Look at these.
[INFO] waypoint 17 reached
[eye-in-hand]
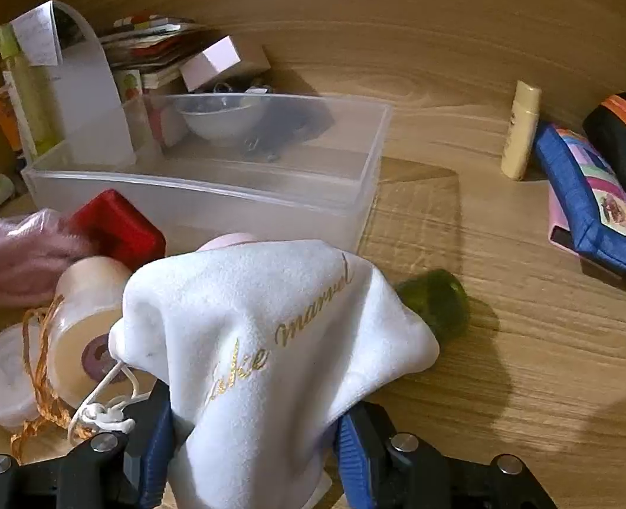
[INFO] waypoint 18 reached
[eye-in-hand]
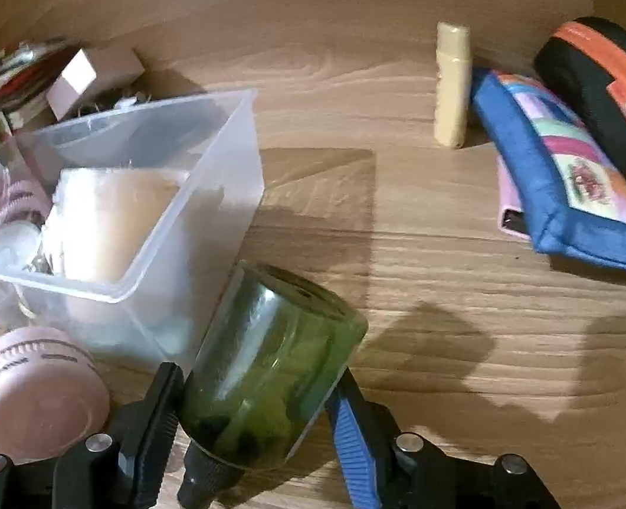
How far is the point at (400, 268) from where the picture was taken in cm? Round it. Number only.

20

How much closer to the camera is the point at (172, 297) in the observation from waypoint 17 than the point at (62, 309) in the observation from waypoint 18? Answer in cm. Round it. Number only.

3

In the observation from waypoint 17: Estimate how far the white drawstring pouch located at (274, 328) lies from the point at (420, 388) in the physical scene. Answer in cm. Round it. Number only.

12

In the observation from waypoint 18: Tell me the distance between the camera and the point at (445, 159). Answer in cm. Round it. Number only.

27

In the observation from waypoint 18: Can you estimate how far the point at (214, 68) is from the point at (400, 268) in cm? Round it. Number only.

25

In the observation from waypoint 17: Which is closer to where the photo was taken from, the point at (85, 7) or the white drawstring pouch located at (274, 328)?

white drawstring pouch located at (274, 328)

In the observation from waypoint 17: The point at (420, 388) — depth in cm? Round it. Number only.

17

